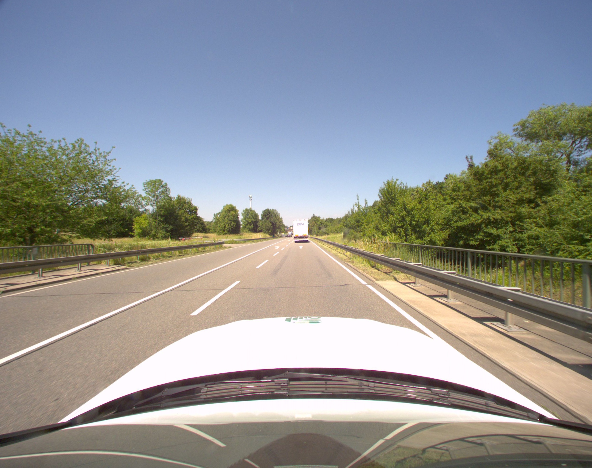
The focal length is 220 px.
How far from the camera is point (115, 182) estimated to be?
56.8ft

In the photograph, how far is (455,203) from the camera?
63.7 feet

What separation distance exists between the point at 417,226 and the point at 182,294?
46.9 ft

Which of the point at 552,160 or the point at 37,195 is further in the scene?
the point at 552,160

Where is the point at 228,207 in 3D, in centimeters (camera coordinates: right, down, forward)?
(-2376, -836, 7354)

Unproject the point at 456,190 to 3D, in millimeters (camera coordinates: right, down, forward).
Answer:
(14242, -3832, 20193)

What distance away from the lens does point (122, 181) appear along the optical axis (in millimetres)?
15554

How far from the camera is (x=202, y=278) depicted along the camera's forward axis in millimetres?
7771

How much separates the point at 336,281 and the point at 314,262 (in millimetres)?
4587

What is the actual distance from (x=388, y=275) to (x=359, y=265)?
2362 millimetres

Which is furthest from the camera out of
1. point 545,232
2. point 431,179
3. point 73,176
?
point 431,179

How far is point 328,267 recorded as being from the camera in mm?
10048

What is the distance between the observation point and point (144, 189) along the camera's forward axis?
38640mm

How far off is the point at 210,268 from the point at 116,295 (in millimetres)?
4541

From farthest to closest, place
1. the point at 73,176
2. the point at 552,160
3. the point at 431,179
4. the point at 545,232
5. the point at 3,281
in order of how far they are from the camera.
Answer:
the point at 431,179
the point at 552,160
the point at 73,176
the point at 545,232
the point at 3,281

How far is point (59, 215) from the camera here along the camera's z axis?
12.6 metres

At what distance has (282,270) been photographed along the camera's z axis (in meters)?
9.05

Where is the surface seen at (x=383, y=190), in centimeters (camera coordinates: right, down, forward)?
(671, -335, 1782)

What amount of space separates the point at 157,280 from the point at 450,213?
20632mm

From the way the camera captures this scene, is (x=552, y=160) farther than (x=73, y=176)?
Yes

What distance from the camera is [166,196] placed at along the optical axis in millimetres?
39385

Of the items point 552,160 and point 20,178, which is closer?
point 20,178

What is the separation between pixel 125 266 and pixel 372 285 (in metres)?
11.4
